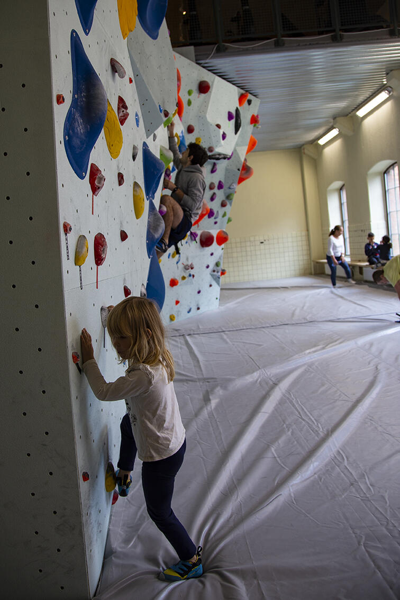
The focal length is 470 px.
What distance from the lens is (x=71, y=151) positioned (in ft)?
4.70

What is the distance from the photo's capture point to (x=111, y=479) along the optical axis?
74.0 inches

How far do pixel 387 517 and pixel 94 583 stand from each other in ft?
3.62

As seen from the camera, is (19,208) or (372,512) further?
(372,512)

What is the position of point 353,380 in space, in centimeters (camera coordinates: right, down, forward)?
(117, 62, 360)

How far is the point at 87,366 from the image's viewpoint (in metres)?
1.48

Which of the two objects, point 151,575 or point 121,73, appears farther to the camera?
point 121,73

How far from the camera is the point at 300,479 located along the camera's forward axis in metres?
2.14

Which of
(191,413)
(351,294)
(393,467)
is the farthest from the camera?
(351,294)

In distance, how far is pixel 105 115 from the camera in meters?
1.65

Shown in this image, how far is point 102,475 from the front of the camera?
5.81 ft

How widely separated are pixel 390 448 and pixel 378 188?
26.6ft

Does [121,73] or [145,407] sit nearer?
[145,407]

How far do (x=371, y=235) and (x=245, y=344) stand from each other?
15.6ft

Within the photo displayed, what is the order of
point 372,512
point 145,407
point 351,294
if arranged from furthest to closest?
point 351,294
point 372,512
point 145,407

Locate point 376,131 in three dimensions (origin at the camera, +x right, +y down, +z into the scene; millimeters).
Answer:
(3327, -3177, 8906)

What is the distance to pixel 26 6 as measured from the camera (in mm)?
1256

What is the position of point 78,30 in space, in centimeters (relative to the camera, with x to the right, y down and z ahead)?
(-40, -89, 156)

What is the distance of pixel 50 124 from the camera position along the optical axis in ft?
4.19

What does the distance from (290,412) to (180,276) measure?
375 centimetres

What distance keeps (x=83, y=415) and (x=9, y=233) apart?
60cm

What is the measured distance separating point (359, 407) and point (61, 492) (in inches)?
84.0

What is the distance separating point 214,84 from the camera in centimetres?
614
